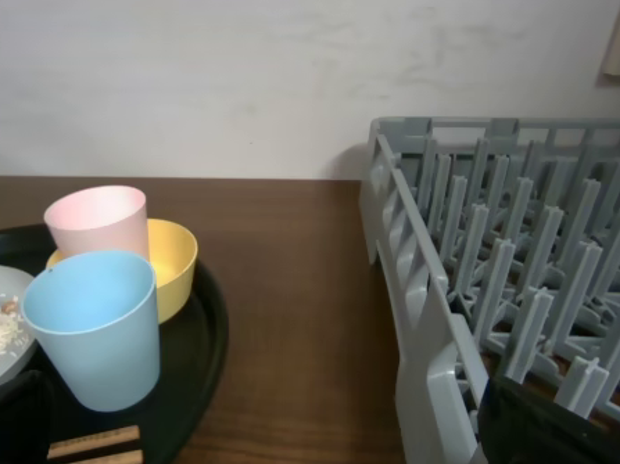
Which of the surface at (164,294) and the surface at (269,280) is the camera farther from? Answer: The surface at (269,280) sits farther back.
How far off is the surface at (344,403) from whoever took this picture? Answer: Close to 302 millimeters.
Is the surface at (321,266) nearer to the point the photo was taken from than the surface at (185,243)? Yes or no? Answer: no
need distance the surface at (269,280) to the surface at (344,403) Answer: My estimate is 151 millimeters.
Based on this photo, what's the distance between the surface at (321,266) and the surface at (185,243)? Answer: About 137 millimeters.
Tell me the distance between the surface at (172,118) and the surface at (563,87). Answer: My estimate is 487 millimeters.
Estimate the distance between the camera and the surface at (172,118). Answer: 586 millimeters or so.
